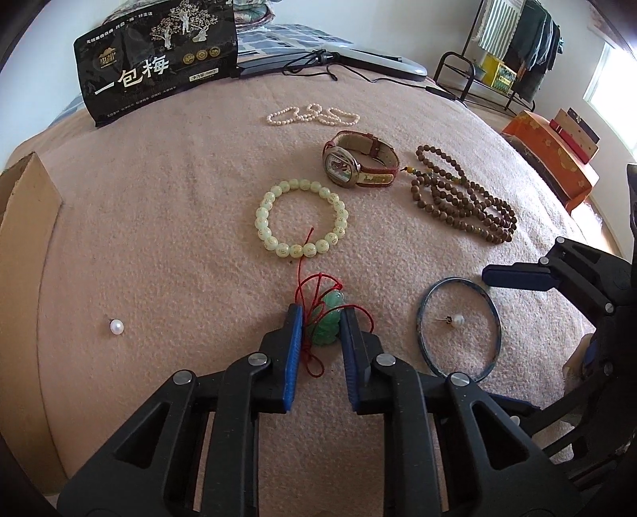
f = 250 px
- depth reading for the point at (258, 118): 21.6 centimeters
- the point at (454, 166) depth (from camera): 20.1 centimeters
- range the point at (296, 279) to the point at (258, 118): 17.9 centimeters
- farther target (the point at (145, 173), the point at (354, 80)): The point at (354, 80)
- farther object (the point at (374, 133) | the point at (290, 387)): The point at (374, 133)
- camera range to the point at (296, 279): 13.0 centimeters
